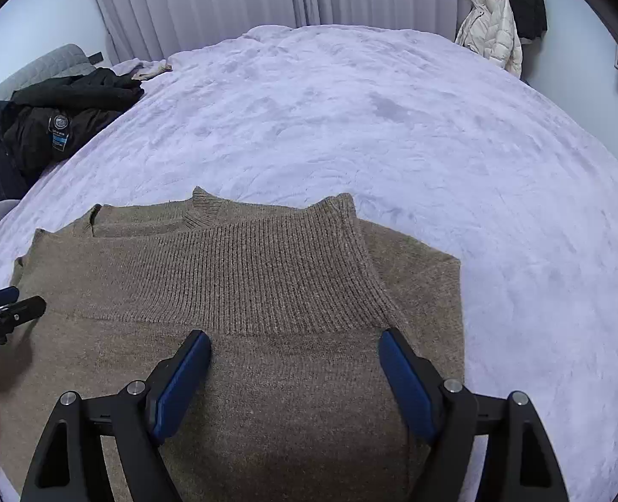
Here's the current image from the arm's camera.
When the spot at pixel (467, 428) and the spot at pixel (251, 280) are compared by distance to the camera, the closer is the spot at pixel (467, 428).
The distance between the lens and the spot at pixel (79, 179) is 27.4 centimetres.
Comparing the spot at pixel (118, 126) with the spot at pixel (517, 315), the nearer to the camera is the spot at pixel (517, 315).
Looking through the camera, the spot at pixel (482, 391) is about 9.1 centimetres away.
The depth of the spot at pixel (307, 384) is 10.2 centimetres.
